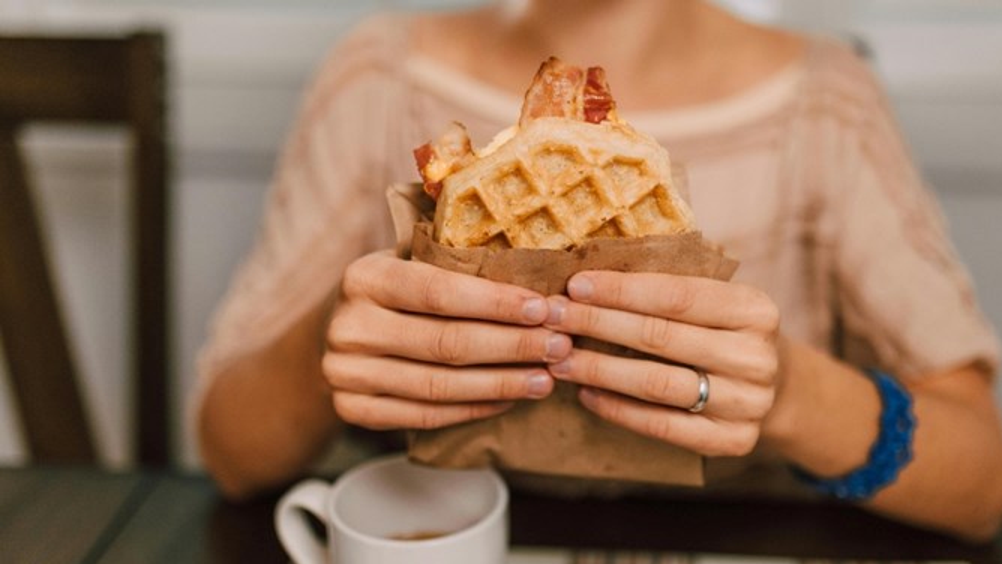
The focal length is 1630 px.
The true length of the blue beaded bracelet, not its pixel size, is 3 in.
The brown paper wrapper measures 6 in across.
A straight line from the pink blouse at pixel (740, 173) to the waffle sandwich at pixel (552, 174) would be 16 in long.
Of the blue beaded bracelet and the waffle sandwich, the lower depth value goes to the waffle sandwich.
